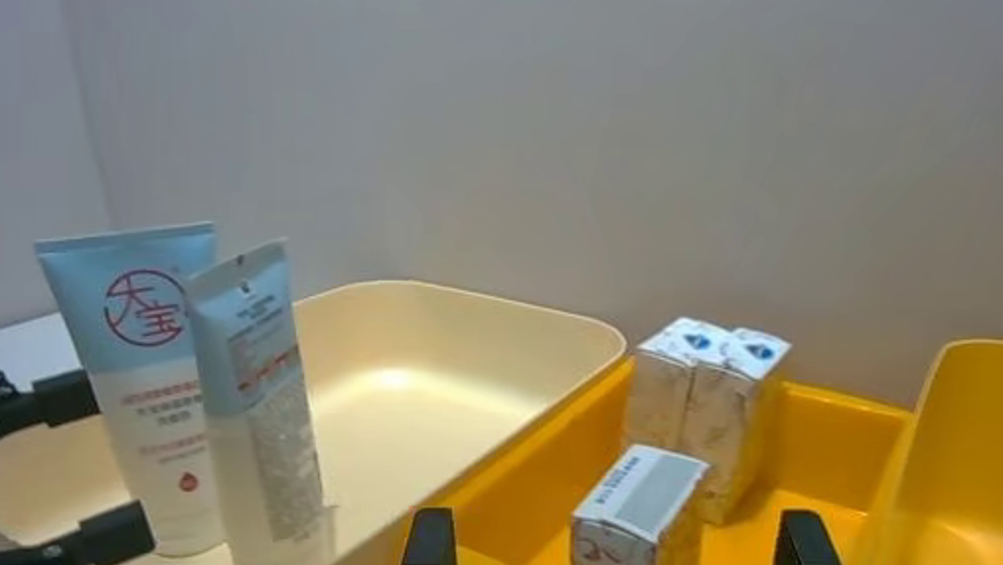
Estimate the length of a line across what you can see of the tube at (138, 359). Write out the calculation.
Actual size ~ 17.1 cm
Edge pixels: (124, 234), (161, 552)
Size in the image = sqrt((161 - 124)**2 + (552 - 234)**2) = 320 px
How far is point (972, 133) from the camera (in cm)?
39.4
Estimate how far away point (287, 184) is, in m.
0.66
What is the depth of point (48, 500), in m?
0.44
